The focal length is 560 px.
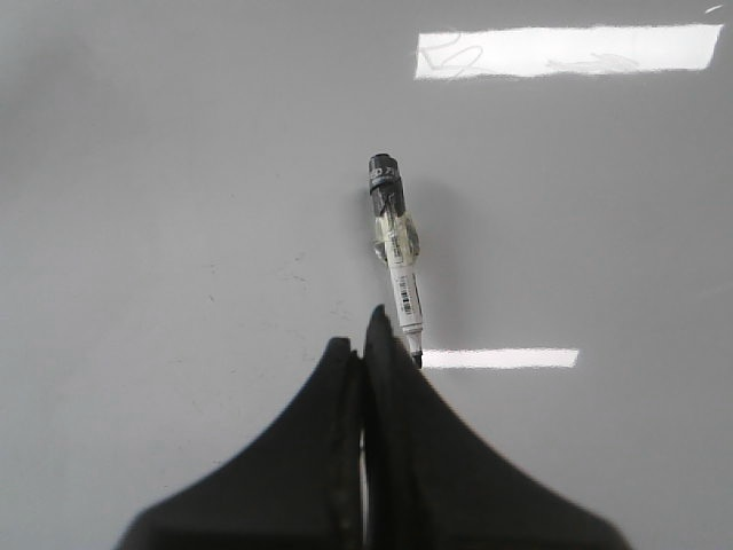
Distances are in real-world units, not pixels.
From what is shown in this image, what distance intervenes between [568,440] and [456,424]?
0.984 ft

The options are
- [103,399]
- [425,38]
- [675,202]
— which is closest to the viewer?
[103,399]

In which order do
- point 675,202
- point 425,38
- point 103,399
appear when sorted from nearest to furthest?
point 103,399
point 675,202
point 425,38

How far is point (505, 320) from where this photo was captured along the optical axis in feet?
1.20

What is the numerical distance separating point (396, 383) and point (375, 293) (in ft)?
0.89

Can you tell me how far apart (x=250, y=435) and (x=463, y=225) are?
19.2 centimetres

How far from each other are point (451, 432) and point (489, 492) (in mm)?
17

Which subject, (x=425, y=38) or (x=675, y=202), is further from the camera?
(x=425, y=38)

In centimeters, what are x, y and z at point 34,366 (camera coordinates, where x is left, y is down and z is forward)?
(20.6, 7.2, 35.2)

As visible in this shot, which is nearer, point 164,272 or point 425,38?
point 164,272

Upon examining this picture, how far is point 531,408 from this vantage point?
0.35 m

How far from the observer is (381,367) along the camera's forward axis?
0.10 meters

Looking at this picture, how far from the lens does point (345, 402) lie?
0.09 m

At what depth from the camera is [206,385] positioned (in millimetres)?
350

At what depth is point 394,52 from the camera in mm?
409

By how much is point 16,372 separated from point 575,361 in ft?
1.15

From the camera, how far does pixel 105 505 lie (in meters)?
0.33

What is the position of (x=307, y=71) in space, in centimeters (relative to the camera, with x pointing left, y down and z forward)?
(4.3, -12.7, 40.4)

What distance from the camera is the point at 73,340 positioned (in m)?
0.36

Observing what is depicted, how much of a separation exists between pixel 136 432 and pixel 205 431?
0.04 metres

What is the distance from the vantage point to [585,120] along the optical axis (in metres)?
0.40

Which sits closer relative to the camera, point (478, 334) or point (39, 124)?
point (478, 334)

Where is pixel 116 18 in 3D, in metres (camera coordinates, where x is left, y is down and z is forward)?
(0.181, -0.166, 0.409)
